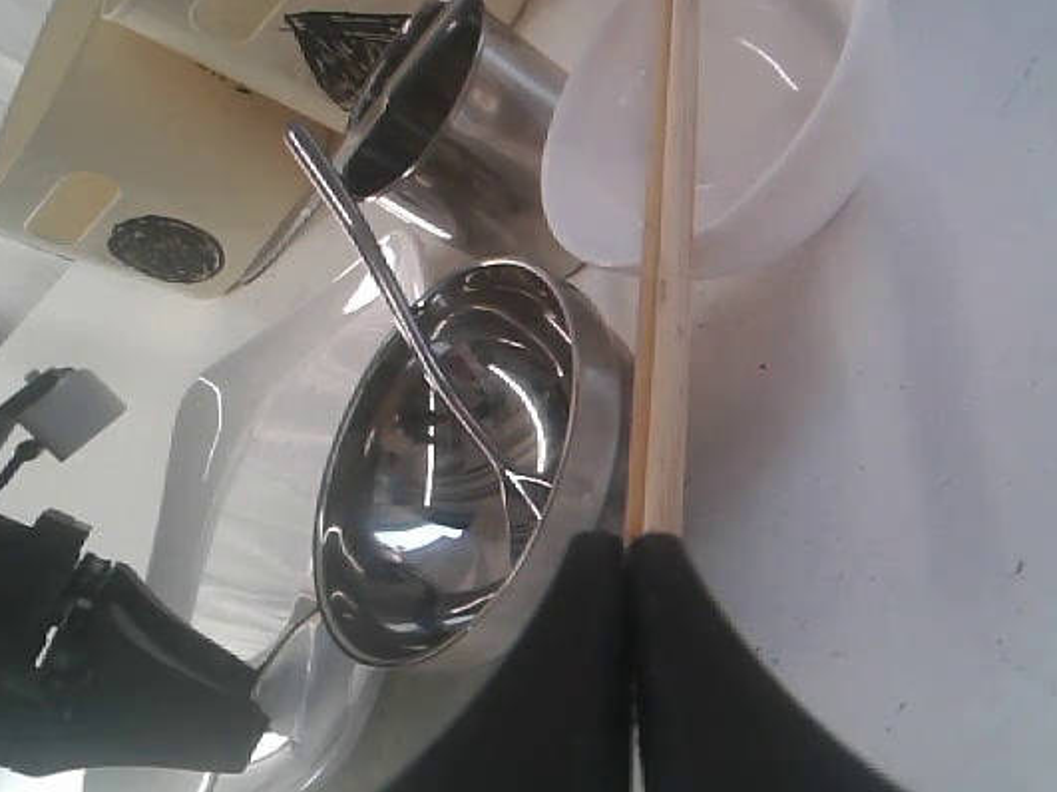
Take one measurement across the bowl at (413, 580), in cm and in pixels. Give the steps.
Real size ≈ 13.8 cm
Edges: (329, 626), (601, 320)
Size in the image = √((601 - 329)² + (626 - 320)²) = 409 px
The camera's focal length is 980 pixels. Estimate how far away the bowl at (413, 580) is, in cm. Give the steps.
Depth = focal length × real size / size in the image = 980 × 13.8 / 409 = 33.1 cm
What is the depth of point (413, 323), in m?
0.364
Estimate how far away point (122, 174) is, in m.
0.683
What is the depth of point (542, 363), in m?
0.362
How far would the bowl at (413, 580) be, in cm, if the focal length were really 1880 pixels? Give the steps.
Depth = focal length × real size / size in the image = 1880 × 13.8 / 409 = 63.4 cm
